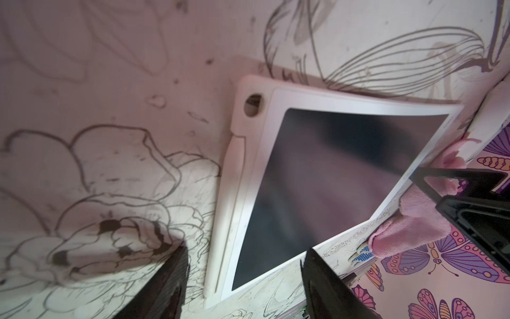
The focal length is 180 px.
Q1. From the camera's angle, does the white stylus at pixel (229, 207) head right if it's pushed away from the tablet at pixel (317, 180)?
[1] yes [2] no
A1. 2

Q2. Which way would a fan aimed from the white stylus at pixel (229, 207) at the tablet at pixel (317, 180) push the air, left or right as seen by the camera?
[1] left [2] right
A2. 2

